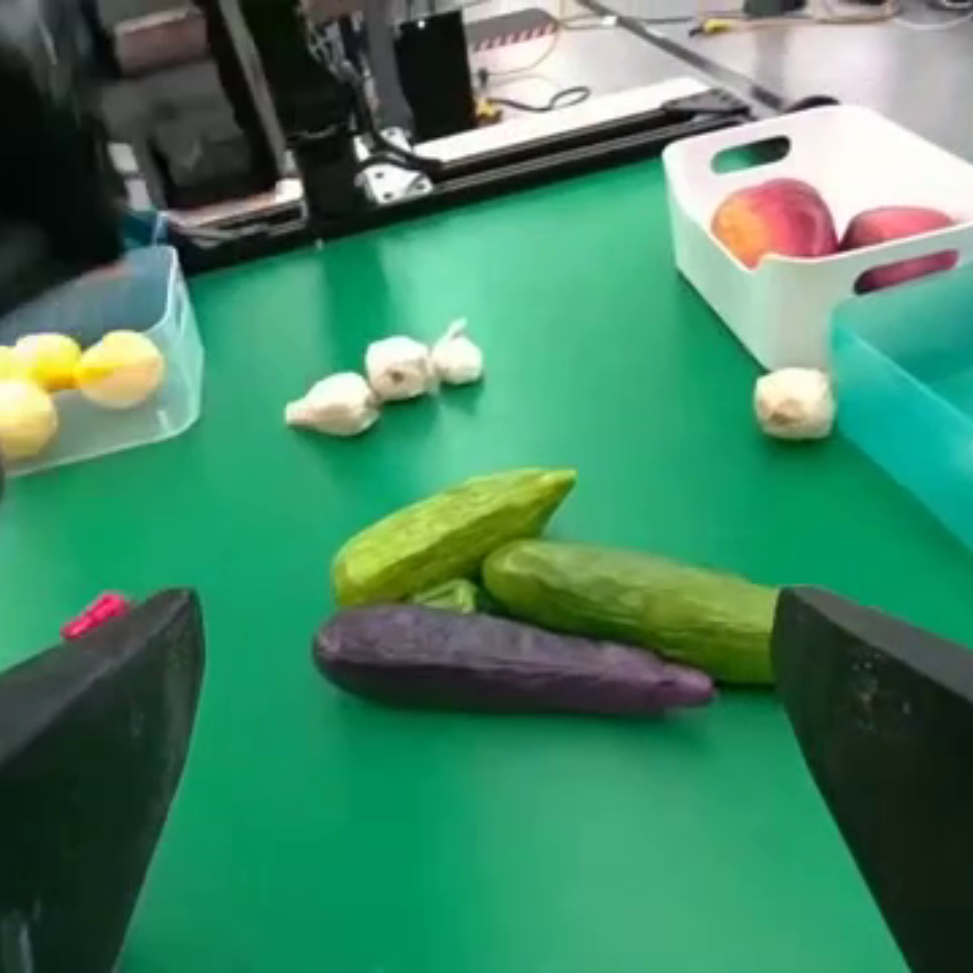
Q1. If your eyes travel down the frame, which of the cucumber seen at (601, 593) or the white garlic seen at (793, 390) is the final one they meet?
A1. The cucumber

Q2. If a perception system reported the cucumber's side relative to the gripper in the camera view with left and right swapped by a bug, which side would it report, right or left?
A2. Left

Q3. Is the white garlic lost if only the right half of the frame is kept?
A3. No

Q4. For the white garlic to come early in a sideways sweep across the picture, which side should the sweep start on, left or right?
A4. Right

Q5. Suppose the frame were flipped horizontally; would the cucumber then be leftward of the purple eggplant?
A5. Yes

